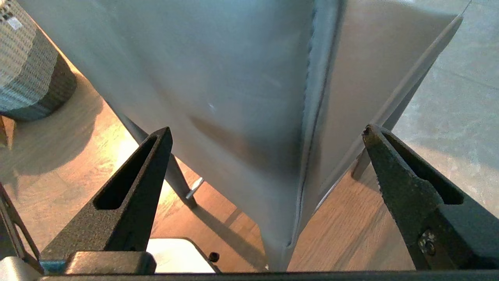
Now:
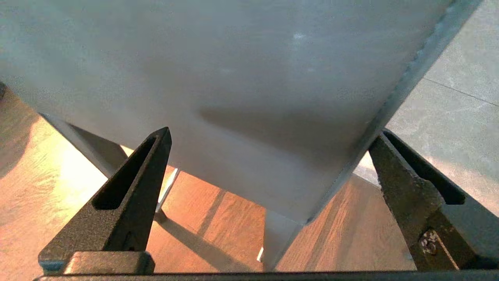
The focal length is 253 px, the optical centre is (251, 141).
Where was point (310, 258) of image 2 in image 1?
[341, 255]
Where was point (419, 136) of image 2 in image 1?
[465, 141]
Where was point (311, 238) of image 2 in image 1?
[345, 234]
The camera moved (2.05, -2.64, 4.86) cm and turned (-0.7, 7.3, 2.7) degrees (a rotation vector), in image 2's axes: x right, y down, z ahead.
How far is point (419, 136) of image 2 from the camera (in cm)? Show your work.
Same point in image 1: (465, 141)
Lens distortion: small
With the camera's turn undone = (465, 141) rotated by (0.7, -7.3, -2.7) degrees = (415, 130)
Parallax in y = 130 − 136 = -6 px, too small to triangulate
Estimated depth ≈ 90.7 cm
